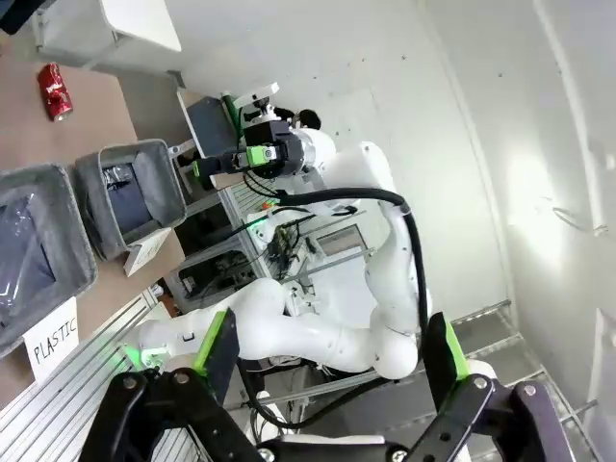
(1) Do you think the basket at pixel column 159, row 184 or the red can at pixel column 54, row 78 is closer to the camera?
Solution: The red can.
(2) Which is closest to the camera between the spot at pixel column 41, row 427 and the spot at pixel column 81, row 116?
Solution: The spot at pixel column 41, row 427.
(3) is the spot at pixel column 506, row 201 more distant from the lens than the spot at pixel column 537, row 162
Solution: Yes.
(4) Report the point-to-point distance between the basket at pixel column 159, row 184 and the spot at pixel column 564, row 35. Write numbers in words.
Solution: Two hundred eleven centimetres.
(5) Find the distance between the spot at pixel column 133, row 34 and the camera. Write numbers in words.
Solution: One hundred four centimetres.
(6) Would you say the spot at pixel column 564, row 35 or the spot at pixel column 447, row 335 is farther from the camera?
Solution: The spot at pixel column 564, row 35.
